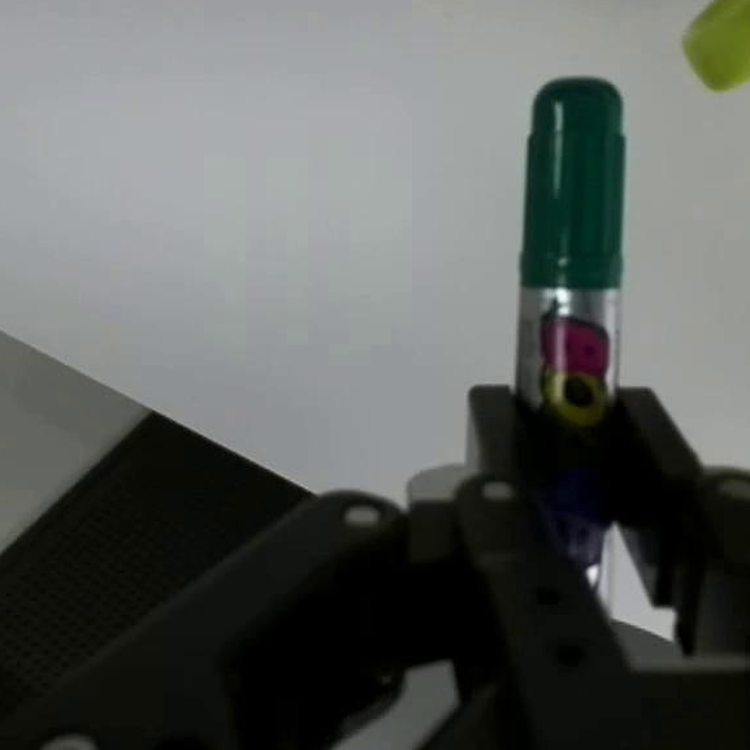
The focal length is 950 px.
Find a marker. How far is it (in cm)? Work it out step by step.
Pixel: (573, 173)
Opposite edges: (517, 329), (617, 333)
Span in pixels = √((617 − 517)² + (333 − 329)²) = 100 px
True span ≈ 1.6 cm
Distance = focal length × true span ÷ span in pixels = 950 × 1.6 ÷ 100 = 15.2 cm
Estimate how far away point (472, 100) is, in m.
0.371
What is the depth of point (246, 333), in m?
0.524
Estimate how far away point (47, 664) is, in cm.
83.5
